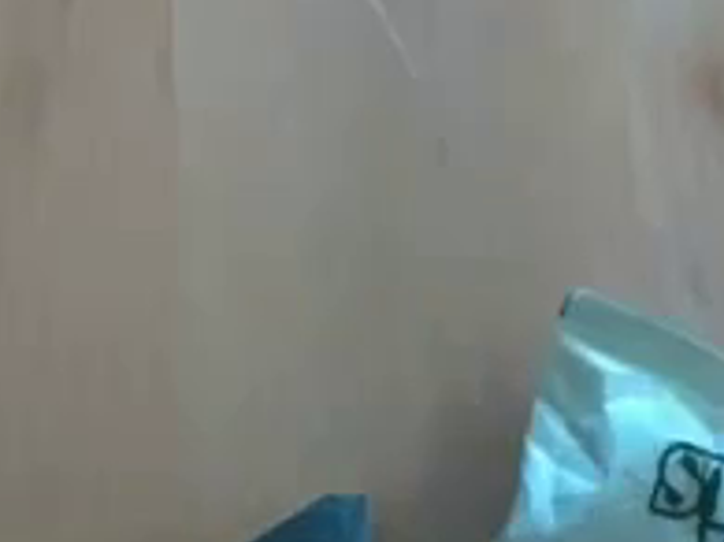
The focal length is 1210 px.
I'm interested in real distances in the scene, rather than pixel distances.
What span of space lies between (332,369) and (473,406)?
1.3 centimetres

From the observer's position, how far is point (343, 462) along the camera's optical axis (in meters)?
0.108

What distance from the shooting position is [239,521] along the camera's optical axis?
108 millimetres

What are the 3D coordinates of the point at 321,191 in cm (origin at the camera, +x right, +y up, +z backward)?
(-0.3, 0.7, -11.3)

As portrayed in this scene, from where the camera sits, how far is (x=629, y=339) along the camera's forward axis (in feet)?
0.331

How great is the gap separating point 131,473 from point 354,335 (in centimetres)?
2.3

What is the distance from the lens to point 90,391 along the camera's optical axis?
11.2cm

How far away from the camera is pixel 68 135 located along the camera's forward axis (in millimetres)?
117

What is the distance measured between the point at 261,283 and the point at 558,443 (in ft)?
0.103

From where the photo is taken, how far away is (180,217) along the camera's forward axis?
0.376ft

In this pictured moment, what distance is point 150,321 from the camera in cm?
11.3

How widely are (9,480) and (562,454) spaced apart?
0.049 m

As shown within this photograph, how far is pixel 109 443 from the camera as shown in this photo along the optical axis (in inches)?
4.35

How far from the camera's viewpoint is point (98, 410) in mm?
111

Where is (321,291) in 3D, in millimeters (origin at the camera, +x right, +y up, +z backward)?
(-3, -2, -111)

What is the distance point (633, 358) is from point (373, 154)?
0.031m

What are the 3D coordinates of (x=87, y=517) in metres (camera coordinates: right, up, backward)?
(-0.024, -0.022, -0.109)
